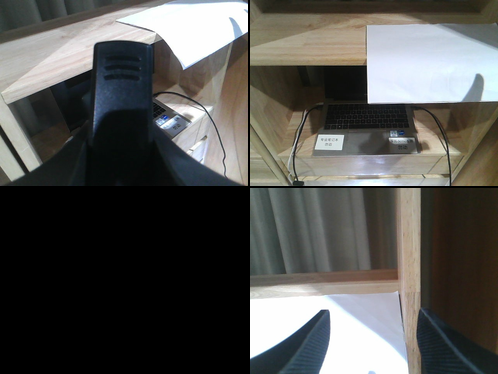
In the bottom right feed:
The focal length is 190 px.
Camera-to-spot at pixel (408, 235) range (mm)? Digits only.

174

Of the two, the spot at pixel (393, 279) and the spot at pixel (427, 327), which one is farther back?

spot at pixel (393, 279)

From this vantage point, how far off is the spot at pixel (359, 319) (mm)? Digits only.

283

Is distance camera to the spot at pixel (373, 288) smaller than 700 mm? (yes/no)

Yes

